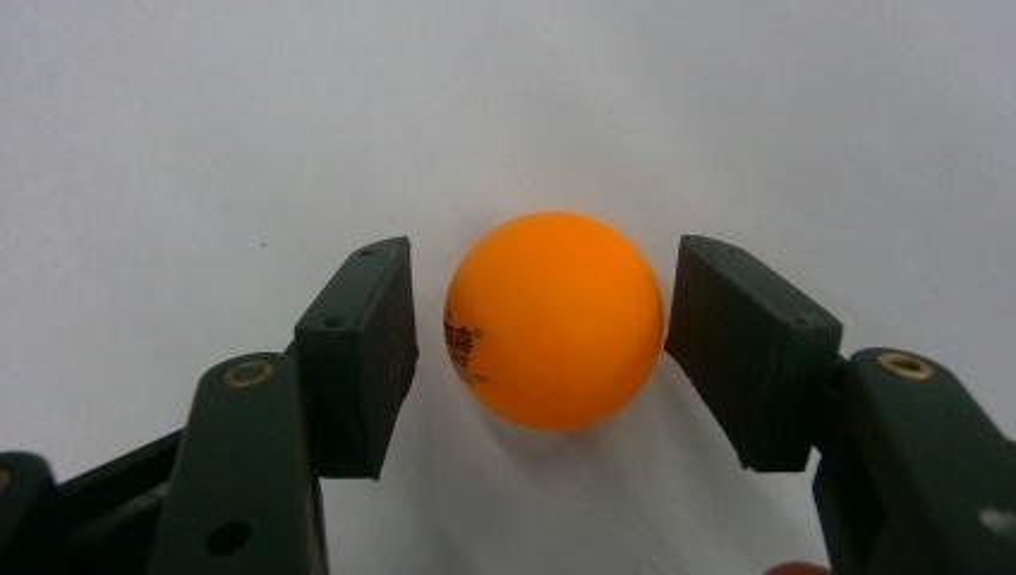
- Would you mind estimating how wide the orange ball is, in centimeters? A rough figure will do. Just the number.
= 4
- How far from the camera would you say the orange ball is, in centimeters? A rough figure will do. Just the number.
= 8
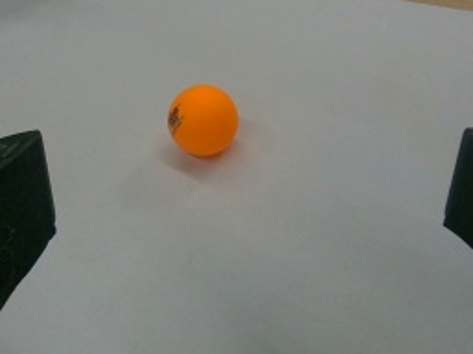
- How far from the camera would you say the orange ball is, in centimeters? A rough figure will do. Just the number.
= 21
